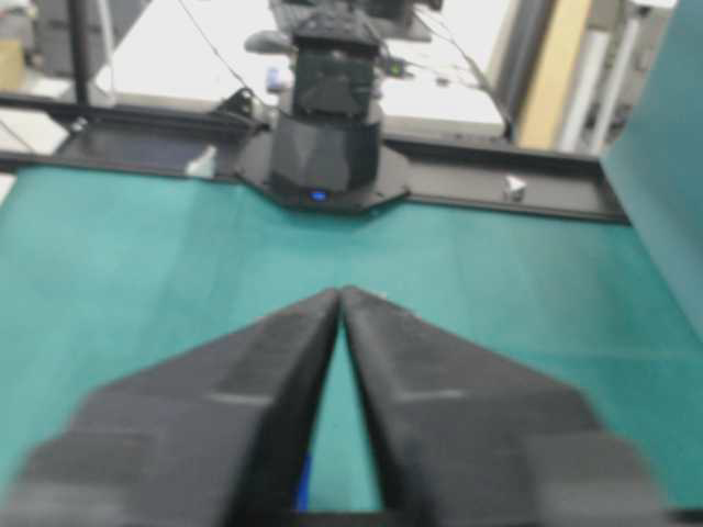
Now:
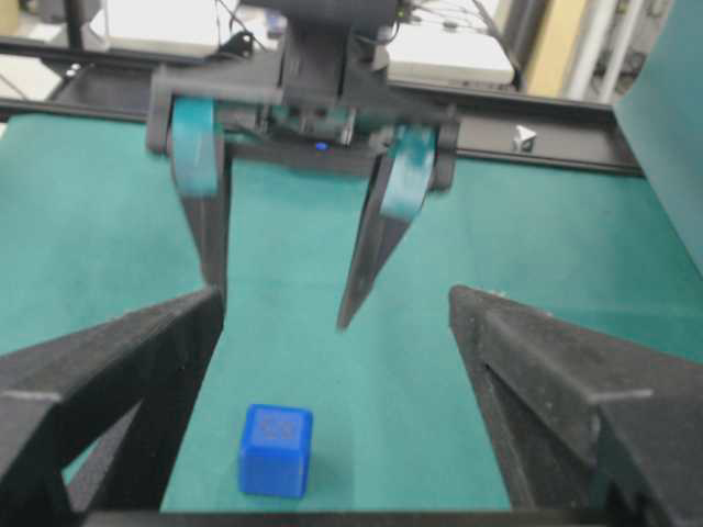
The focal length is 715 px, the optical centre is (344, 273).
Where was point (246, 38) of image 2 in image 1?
[246, 95]
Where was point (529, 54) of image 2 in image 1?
[521, 107]
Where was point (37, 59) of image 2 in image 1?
[44, 114]
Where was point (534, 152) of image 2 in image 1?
[524, 201]
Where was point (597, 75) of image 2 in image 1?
[587, 126]
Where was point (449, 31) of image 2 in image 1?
[442, 86]
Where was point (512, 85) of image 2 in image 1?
[504, 137]
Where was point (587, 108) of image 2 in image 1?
[575, 160]
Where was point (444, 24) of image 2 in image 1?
[436, 80]
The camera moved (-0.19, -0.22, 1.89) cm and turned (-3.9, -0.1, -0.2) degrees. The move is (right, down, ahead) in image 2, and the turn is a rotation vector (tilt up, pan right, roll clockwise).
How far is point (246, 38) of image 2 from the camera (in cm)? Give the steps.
In image 1: (246, 95)
Lens distortion: small
With the camera's turn undone = (246, 95) rotated by (3.9, 0.1, 0.2) degrees = (246, 42)
Shift in y = 42 − 38 = 4 px, too small to triangulate
Depth ≈ 81.0 cm
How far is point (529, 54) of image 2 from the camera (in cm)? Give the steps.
In image 1: (521, 107)
Lens distortion: small
With the camera's turn undone = (521, 107) rotated by (3.9, 0.1, 0.2) degrees = (526, 55)
Shift in x = 526 − 529 = -3 px, too small to triangulate
Depth ≈ 162.3 cm
